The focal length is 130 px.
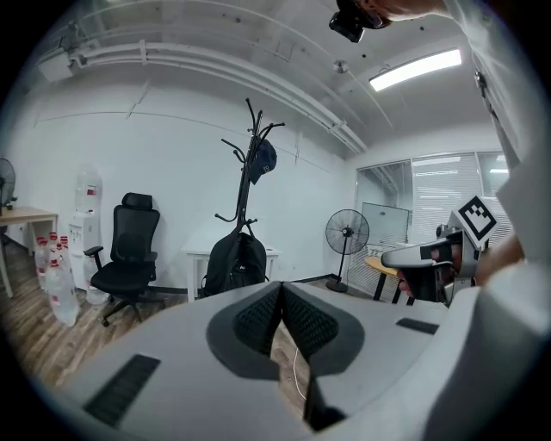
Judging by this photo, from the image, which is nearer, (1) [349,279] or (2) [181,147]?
(2) [181,147]

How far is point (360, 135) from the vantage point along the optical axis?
2.223 meters

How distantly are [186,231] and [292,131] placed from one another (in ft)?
6.881

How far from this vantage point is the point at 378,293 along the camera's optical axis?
1.181m

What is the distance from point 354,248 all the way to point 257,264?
202.9 centimetres

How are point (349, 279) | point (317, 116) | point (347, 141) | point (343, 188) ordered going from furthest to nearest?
point (343, 188) > point (349, 279) > point (347, 141) > point (317, 116)

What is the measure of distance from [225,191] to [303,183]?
120.9cm

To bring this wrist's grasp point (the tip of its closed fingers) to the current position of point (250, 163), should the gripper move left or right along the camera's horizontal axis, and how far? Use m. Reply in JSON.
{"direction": "left", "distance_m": 0.151}

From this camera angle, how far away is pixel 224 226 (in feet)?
4.829

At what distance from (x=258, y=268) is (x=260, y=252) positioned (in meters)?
0.078

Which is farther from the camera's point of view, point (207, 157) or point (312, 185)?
point (312, 185)

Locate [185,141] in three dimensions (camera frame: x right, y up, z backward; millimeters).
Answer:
(-1049, 888, -1177)

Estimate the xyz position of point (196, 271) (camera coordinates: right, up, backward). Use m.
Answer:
(-0.912, -0.599, -1.278)

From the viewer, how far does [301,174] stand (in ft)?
6.558

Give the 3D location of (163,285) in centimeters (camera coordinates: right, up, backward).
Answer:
(-131.5, -76.9, -111.5)

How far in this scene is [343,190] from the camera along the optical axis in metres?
2.597

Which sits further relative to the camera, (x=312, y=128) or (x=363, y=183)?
(x=363, y=183)

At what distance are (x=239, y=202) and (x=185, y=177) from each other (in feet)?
3.447

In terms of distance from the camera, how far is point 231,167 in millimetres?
1471

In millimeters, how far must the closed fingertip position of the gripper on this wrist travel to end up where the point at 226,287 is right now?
486

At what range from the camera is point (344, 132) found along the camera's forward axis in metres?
1.855

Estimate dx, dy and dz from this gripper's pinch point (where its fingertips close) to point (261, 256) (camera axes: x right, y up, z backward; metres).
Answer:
(-0.087, -0.131, -0.517)

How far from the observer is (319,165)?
2.190 meters

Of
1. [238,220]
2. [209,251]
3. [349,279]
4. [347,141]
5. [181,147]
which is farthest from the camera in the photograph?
[349,279]

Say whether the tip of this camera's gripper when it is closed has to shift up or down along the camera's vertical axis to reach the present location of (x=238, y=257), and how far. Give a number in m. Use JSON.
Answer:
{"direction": "down", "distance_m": 0.130}

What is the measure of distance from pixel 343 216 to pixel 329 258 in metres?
0.898

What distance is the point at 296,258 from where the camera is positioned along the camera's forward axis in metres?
2.036
